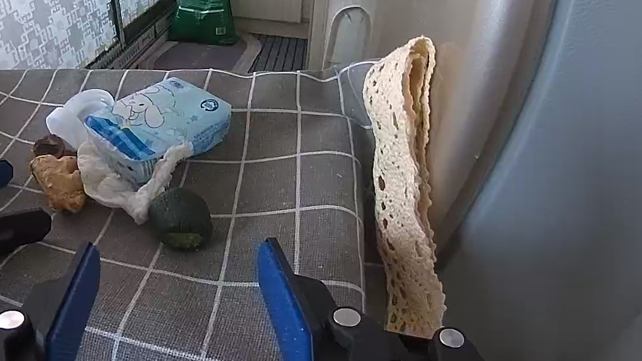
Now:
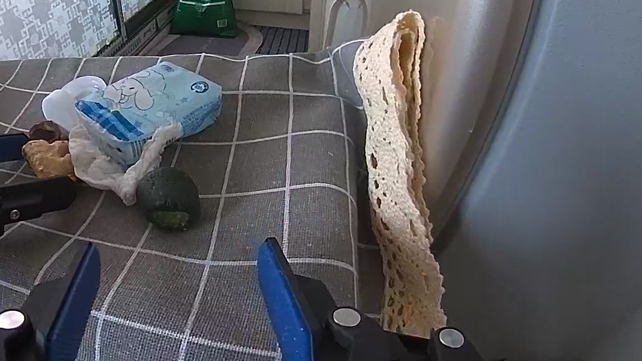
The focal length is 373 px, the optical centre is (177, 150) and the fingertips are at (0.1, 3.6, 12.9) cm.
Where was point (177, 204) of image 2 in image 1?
[190, 226]
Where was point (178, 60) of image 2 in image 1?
[186, 75]
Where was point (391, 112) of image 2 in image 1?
[401, 138]
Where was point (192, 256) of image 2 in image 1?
[204, 277]
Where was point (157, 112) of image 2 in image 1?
[167, 131]
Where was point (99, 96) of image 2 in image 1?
[108, 111]
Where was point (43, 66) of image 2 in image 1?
[48, 77]
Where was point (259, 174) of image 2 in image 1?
[269, 195]
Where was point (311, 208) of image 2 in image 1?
[321, 229]
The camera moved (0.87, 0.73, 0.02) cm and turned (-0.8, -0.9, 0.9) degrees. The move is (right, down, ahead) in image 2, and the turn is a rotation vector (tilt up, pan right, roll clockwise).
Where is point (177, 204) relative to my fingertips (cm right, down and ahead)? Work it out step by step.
Match in image 1: (190, 226)
Lens distortion: small
Corrected for the turn = (190, 226) rotated by (0.8, 0.9, -0.9) degrees = (197, 220)
Parallax in x = 197 - 177 = 20 px
Pixels from centre = 197 - 177 = 20 px
Depth = (focal length * move right - pixels from centre * move ahead) / parallax = (373 * 0.87 - 20 * 0.02) / 20 = (324.51 - 0.4) / 20 = 324.11 / 20 = 16.2 cm
Right of the camera = (x - centre x) * depth / focal length = (177 - 177) * 16.2 / 373 = 0.0 cm
Down from the camera = (y - centre y) * depth / focal length = (204 - 150) * 16.2 / 373 = 2.3 cm
Offset = (right, down, depth) - fingertips = (0.0, 2.3, 16.2) - (0.1, 3.6, 12.9) = (-0.1, -1.3, 3.3) cm
Would closing now pinch that exact spot? no
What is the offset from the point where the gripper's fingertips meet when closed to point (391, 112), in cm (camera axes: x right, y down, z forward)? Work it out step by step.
Match in image 1: (401, 138)
Lens distortion: too large to triangulate
Depth by eye ≈ 14.3 cm
Right of the camera ≈ 9.3 cm
Down from the camera ≈ -1.6 cm
Offset = (right, down, depth) - fingertips = (9.3, -1.6, 14.3) - (0.1, 3.6, 12.9) = (9.2, -5.2, 1.4) cm
Would closing now pinch that exact spot? no
